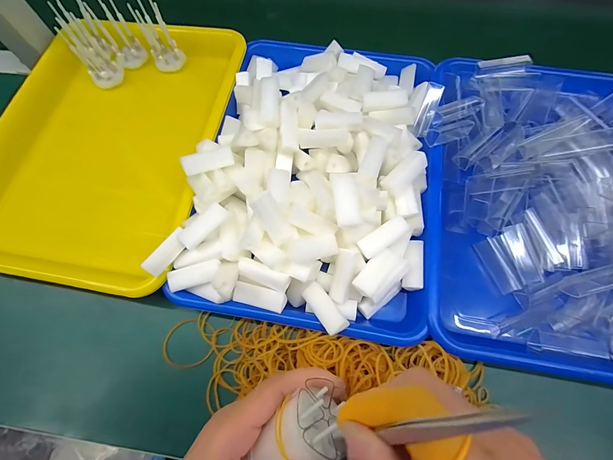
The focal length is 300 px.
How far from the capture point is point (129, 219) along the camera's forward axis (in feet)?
1.58

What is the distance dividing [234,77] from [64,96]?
22.6cm

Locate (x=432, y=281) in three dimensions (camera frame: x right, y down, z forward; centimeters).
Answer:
(11.2, 4.6, 26.7)

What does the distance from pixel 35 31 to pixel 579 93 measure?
63.6 cm

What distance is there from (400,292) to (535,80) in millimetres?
281

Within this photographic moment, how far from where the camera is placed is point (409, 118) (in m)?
0.32

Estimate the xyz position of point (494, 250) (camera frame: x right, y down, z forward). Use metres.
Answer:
(0.182, 0.020, 0.291)

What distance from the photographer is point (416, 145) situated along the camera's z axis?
1.054 feet

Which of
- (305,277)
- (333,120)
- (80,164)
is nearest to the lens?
(305,277)

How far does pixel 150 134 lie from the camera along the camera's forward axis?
0.47m

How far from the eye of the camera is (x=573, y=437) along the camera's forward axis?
312 mm

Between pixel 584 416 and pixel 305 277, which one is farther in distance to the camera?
pixel 584 416

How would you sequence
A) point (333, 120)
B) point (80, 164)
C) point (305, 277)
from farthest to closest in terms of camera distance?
1. point (80, 164)
2. point (333, 120)
3. point (305, 277)

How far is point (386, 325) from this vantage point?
27.6 centimetres

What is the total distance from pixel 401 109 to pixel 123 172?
1.328 ft

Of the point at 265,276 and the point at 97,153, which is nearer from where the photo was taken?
the point at 265,276

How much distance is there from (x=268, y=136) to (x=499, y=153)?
238 millimetres

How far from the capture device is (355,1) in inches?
62.60

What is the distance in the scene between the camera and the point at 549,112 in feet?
1.05

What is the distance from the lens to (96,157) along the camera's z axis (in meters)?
0.42

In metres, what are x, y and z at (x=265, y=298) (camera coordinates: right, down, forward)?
(-0.035, 0.059, 0.258)

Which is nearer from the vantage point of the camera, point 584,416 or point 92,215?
point 584,416

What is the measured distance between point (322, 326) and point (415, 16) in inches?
75.40
